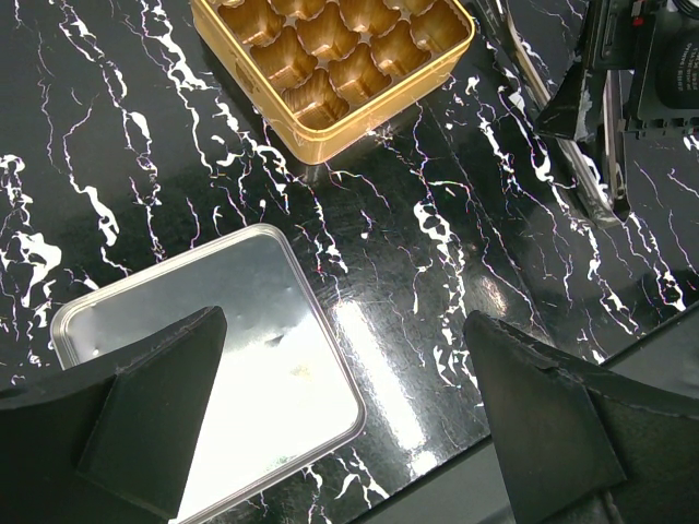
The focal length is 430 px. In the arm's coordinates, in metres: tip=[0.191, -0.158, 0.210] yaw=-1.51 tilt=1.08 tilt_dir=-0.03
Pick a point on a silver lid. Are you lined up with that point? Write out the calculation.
Silver lid: at (268, 371)
Going straight down, the gripper lands at: (308, 339)
Gap right in the picture ~ -0.032 m
Gap up in the picture ~ -0.025 m
Picture right, in the arm's axes = (cos(yaw), sin(yaw)) = (cos(-1.51), sin(-1.51)) = (0.061, -0.998)
Picture up, in the arm's axes = (-sin(yaw), cos(yaw)) = (0.998, 0.061)
Move = gap right * picture right + gap up * picture up = -0.032 * (0.061, -0.998) + (-0.025) * (0.998, 0.061) = (-0.027, 0.030) m
New position = tip + move = (0.191, -0.158) + (-0.027, 0.030) = (0.164, -0.128) m
Distance to move = sqrt((-0.027)**2 + 0.030**2) = 0.040 m
Lined up (within 0.02 m)? 0.040 >= 0.02, so no
